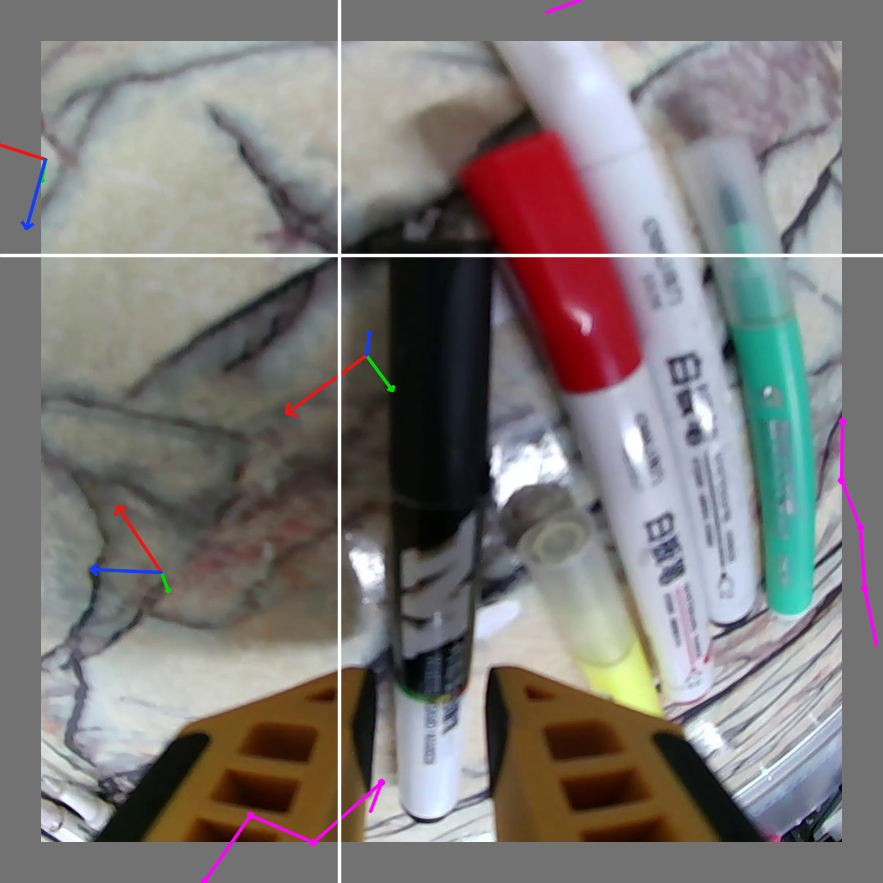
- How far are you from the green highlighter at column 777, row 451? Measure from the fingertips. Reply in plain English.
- The fingertips are 8.9 cm from the green highlighter at column 777, row 451.
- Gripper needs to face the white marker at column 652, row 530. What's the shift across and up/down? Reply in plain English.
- Needs 4.5 cm right and 2.7 cm up to point at the white marker at column 652, row 530.
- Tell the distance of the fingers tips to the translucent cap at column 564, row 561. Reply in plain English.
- My estimate: 3.6 cm.
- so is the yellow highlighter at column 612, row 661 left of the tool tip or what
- no
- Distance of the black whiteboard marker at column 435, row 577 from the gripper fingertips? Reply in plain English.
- Distance is 2.6 cm.
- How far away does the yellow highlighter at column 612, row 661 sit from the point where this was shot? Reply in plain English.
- Somewhere near 10.1 cm.
